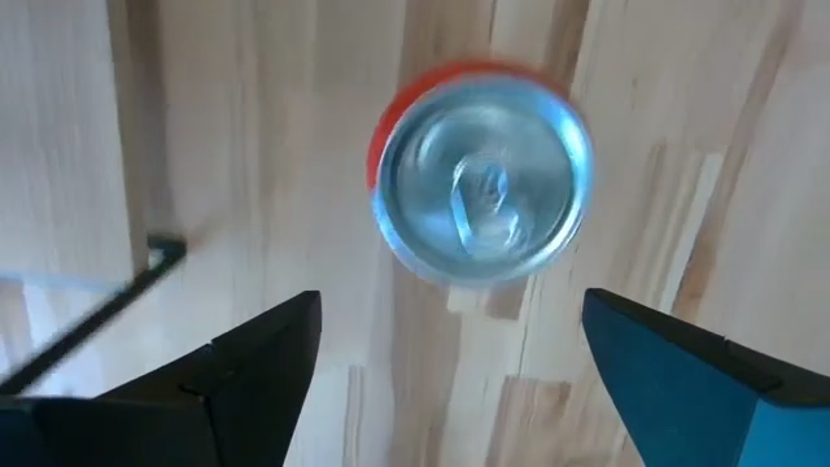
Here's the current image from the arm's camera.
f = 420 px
Q: Would you say the end effector should go up or down, in its camera view, to point directly at the orange can at pixel (480, 170)? Tell me briefly.
A: Needs to go up.
Q: Left/right offset of the orange can at pixel (480, 170) with respect to the end effector? Answer in cm. Tell me briefly.
A: Best guess: 0.6 centimetres to the right.
Q: Quick check: fingertips to the orange can at pixel (480, 170), along the approach axis, how far? Answer in cm. Tell me briefly.
A: 0.9 centimetres or so.
